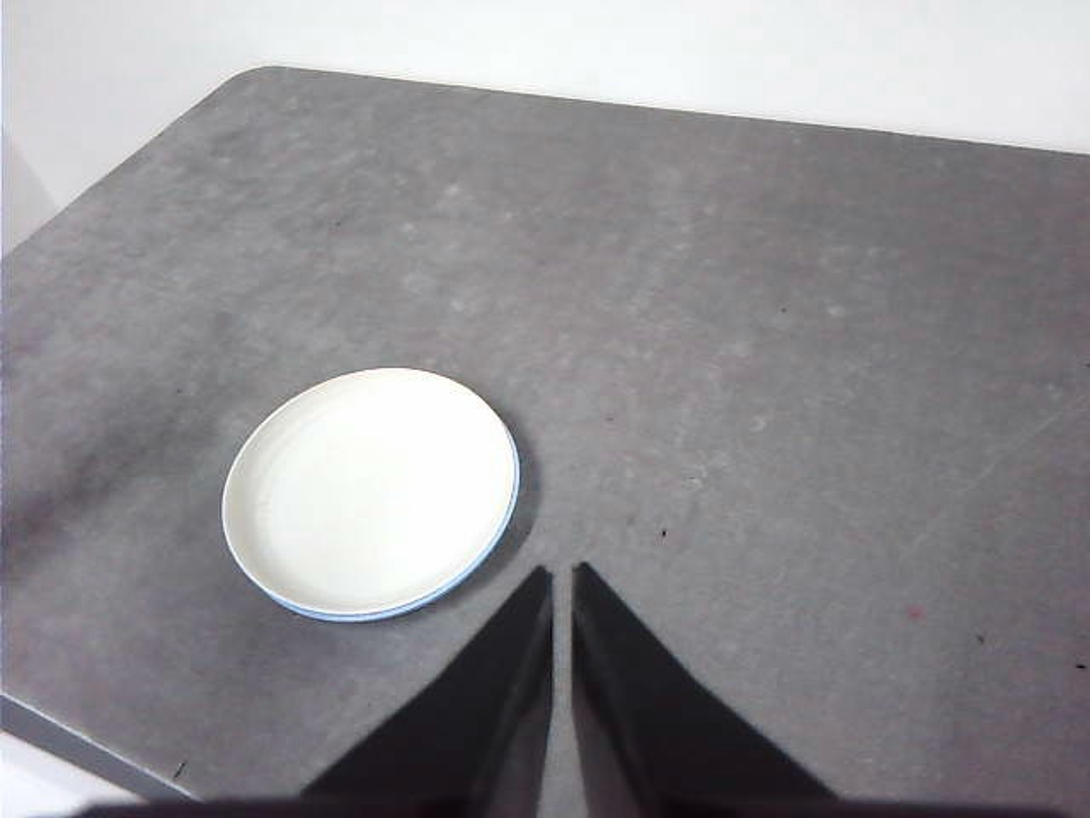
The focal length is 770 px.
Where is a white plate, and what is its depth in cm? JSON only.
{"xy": [370, 488], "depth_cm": 55.8}
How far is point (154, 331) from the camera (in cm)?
71.1
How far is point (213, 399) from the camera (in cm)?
64.8
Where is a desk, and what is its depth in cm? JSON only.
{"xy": [767, 341], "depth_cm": 62.2}
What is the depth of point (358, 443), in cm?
58.5
